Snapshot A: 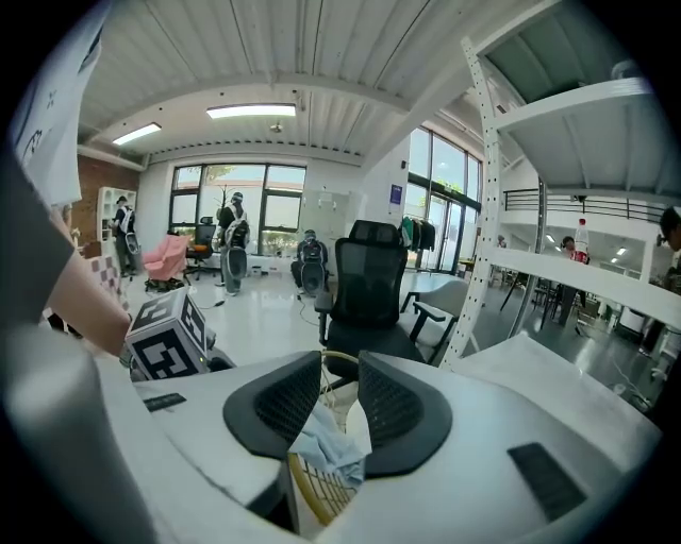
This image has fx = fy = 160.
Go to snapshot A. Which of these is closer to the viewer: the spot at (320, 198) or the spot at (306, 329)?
the spot at (306, 329)
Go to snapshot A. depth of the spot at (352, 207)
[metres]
3.07 m
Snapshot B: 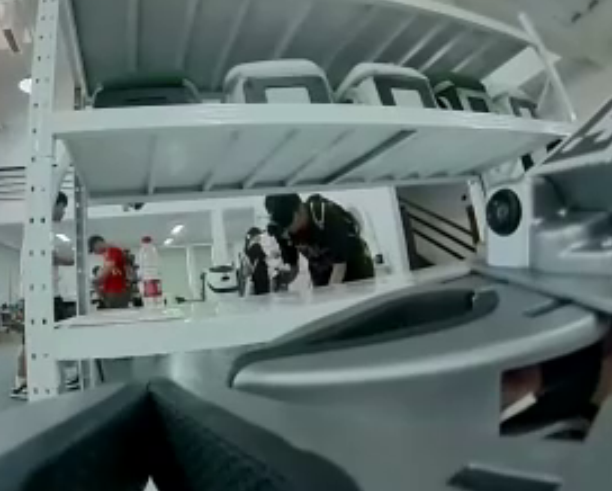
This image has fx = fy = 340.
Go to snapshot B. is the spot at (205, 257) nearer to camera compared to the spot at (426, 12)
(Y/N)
N
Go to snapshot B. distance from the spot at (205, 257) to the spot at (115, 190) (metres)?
6.01 m
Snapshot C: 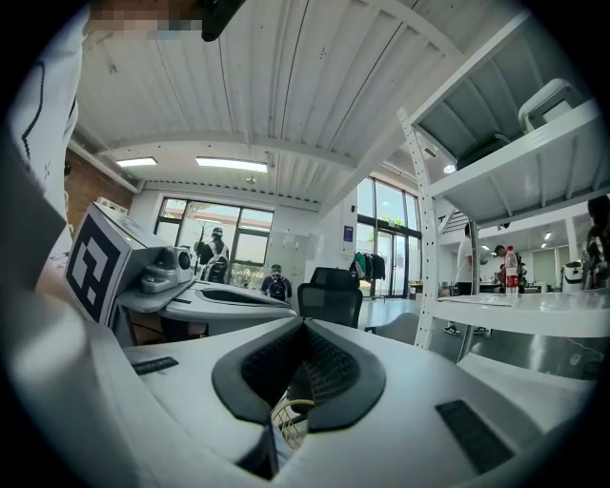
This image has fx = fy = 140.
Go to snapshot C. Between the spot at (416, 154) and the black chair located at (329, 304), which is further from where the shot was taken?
the black chair located at (329, 304)
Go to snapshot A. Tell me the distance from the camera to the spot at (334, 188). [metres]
3.18 m
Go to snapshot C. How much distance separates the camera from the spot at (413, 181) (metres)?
5.04 m
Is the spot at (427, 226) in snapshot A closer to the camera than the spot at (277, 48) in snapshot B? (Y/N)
N
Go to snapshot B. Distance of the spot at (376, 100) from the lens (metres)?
0.99 m
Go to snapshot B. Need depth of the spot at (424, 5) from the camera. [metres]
1.06 m
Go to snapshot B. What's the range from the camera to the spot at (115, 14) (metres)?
0.72 m
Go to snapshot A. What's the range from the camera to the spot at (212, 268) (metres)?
2.88 m
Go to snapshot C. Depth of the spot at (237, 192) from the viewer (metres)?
3.42 m
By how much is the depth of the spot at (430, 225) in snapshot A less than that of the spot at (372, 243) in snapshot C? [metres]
0.71 m
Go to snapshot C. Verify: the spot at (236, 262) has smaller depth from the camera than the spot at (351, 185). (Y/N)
N
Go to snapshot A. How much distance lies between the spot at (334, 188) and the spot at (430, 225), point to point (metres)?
2.53 m
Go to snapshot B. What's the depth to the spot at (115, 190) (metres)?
1.00 m
